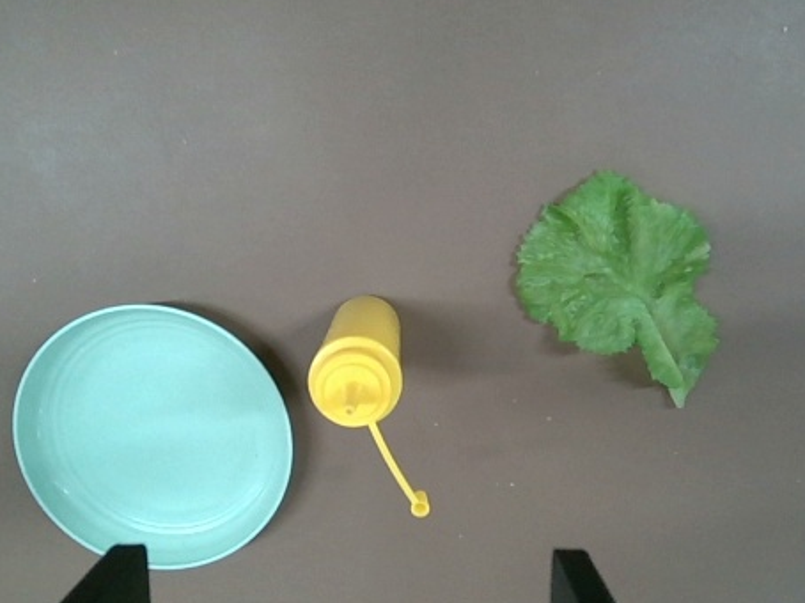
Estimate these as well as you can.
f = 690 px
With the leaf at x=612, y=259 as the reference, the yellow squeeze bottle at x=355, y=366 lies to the left in the picture.
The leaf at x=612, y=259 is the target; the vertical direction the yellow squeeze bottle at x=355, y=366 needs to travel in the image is up.
